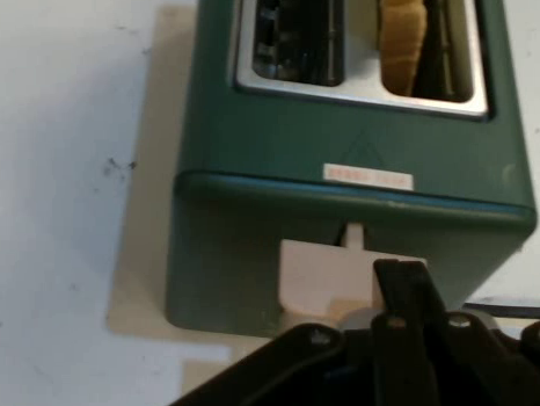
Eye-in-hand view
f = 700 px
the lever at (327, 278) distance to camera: 230 mm.
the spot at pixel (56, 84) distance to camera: 426 mm.
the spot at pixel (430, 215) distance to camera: 235 mm.
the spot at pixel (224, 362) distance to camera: 357 mm.
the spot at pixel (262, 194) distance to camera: 231 mm.
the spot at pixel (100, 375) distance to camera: 347 mm.
